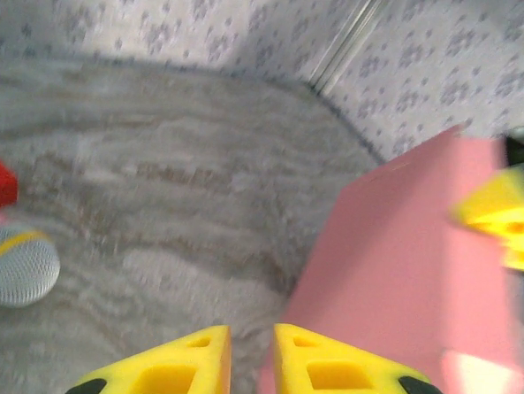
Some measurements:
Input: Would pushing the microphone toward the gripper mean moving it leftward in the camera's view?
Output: no
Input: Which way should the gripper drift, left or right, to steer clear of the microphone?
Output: right
